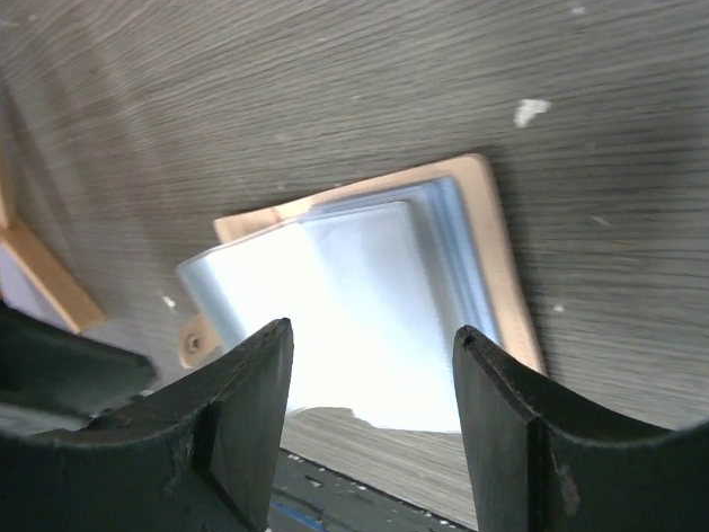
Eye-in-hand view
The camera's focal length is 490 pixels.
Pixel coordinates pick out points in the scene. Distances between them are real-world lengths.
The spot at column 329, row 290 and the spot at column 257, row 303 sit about 3.9 centimetres from each other.
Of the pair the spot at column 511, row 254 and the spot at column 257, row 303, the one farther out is the spot at column 257, row 303.
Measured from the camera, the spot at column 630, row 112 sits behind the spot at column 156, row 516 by 5.8 centimetres.
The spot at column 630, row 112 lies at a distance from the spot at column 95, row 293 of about 42.8 centimetres.
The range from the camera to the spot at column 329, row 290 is 19.5 centimetres.
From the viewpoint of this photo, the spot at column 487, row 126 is 14.6 centimetres away.
